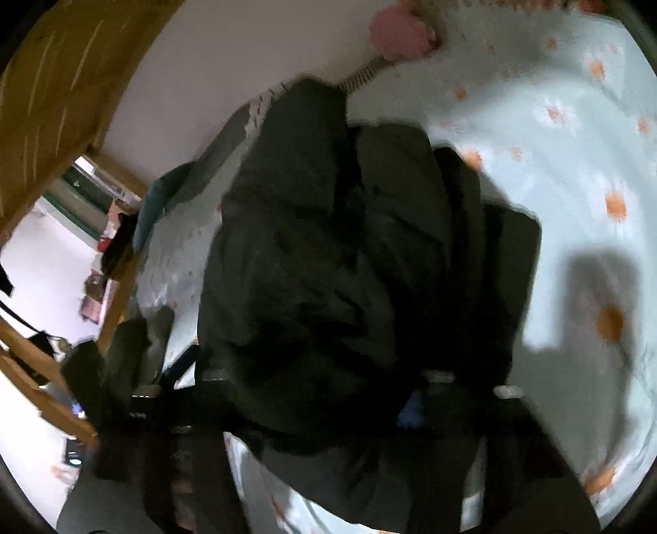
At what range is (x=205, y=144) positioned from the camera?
1079 millimetres

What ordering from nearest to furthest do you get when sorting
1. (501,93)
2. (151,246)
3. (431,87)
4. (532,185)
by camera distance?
(532,185) → (501,93) → (431,87) → (151,246)

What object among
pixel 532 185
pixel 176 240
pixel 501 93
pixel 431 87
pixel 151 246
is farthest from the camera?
pixel 151 246

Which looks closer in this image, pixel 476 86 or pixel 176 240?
pixel 476 86

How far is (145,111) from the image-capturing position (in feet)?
2.731

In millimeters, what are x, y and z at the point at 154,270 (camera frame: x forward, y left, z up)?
(770, 634, -12)

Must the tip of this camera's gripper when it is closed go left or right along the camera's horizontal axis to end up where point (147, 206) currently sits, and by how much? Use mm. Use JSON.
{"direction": "left", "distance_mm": 852}

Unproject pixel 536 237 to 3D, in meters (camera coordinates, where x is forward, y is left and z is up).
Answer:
(0.136, -0.152, 0.021)

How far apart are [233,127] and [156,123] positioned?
0.499m

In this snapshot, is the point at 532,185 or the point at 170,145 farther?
the point at 170,145

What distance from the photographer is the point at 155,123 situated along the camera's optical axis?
2.962ft

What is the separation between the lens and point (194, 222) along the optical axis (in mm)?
663

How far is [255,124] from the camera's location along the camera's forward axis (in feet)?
2.522

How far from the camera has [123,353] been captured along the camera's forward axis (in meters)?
0.468

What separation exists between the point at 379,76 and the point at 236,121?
2.082ft

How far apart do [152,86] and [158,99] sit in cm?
8.2

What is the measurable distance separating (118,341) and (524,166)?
2.815 ft

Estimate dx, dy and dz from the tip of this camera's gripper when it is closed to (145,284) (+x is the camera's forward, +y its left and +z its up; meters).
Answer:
(0.663, 0.706, -0.032)

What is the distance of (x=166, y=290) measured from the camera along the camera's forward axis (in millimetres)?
641

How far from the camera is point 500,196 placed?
173 millimetres

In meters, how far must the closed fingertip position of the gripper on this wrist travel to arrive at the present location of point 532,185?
0.202

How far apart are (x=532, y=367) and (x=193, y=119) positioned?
139.1 cm

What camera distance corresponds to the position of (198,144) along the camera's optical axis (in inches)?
42.18

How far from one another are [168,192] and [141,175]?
444 mm

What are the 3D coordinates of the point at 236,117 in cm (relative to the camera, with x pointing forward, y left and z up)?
(92.0, 40.0, 65.6)
